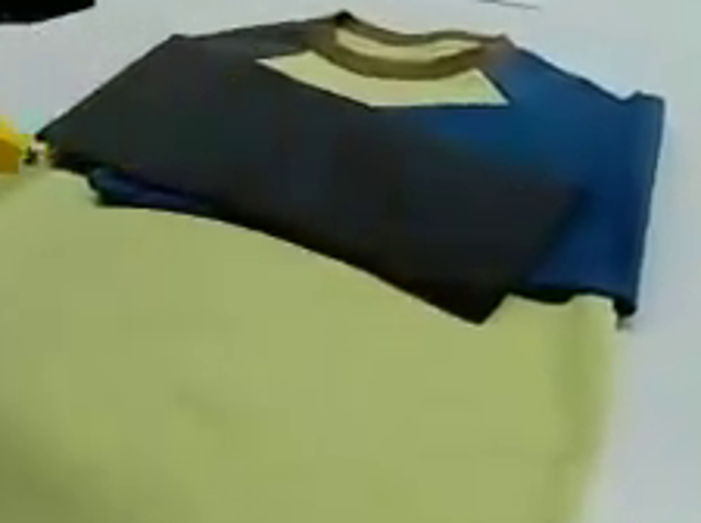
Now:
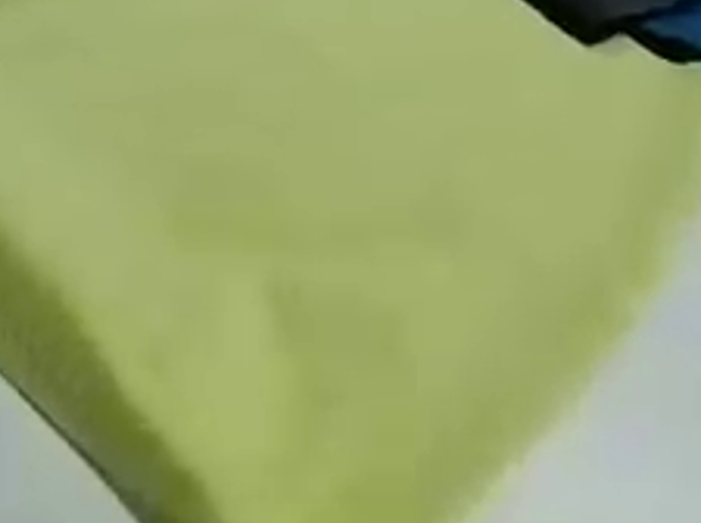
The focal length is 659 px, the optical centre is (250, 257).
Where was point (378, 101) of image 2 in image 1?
[285, 498]
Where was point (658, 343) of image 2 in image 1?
out of view
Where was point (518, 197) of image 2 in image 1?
out of view
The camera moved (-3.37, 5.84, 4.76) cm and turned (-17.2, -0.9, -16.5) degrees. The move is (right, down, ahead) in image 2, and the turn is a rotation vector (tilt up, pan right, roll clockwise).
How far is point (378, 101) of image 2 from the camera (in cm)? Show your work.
Match in image 1: (285, 498)
Lens distortion: too large to triangulate
Depth by eye ≈ 17.2 cm
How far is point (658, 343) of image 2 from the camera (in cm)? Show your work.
Match in image 1: out of view, so can't triangulate
Depth by eye ≈ 13.5 cm
